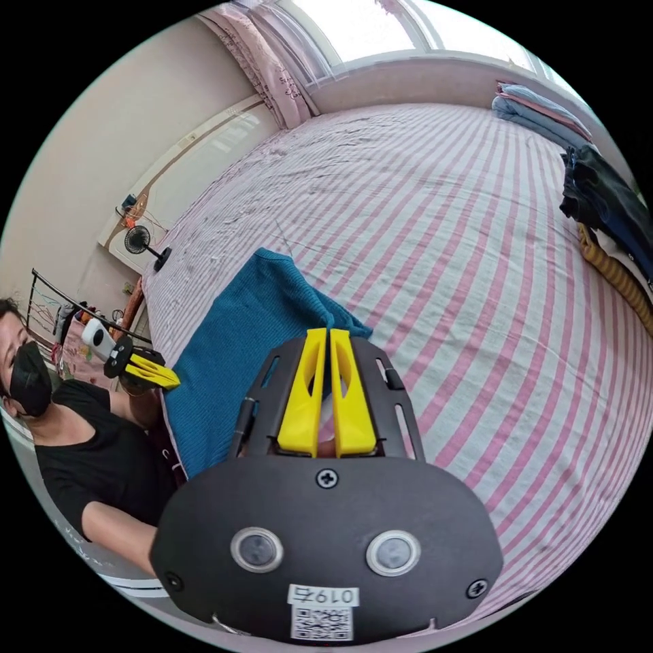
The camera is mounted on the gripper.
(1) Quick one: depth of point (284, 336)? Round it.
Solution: 30 centimetres.
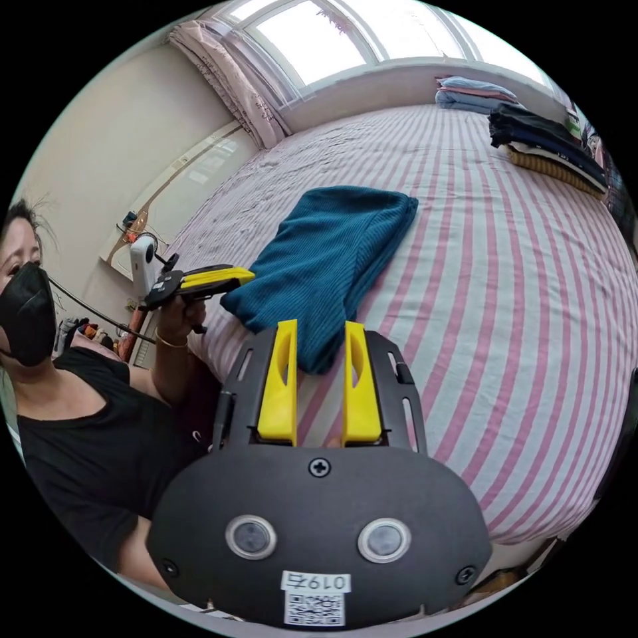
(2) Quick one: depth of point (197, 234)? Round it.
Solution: 123 centimetres.
